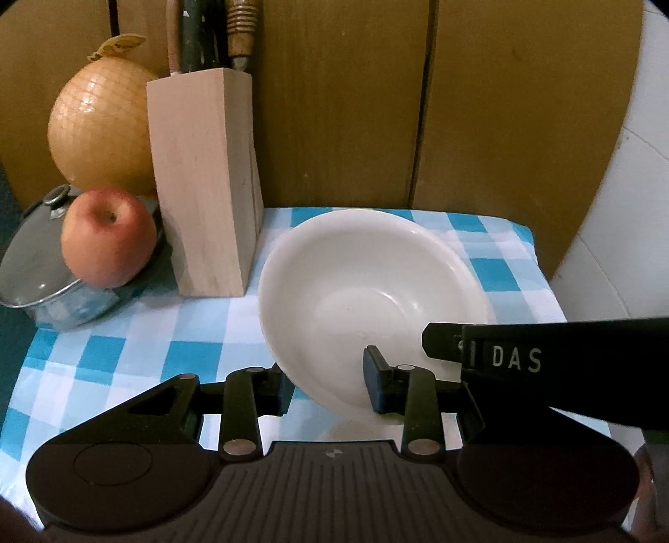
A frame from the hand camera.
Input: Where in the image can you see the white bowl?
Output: (368, 292)
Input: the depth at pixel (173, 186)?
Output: 9.3 in.
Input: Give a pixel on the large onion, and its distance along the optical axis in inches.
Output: (100, 129), 7.4 in
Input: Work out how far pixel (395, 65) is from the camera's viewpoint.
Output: 11.4 in.
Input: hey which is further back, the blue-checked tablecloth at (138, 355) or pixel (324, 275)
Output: The blue-checked tablecloth at (138, 355).
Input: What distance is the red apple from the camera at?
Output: 6.9 in.
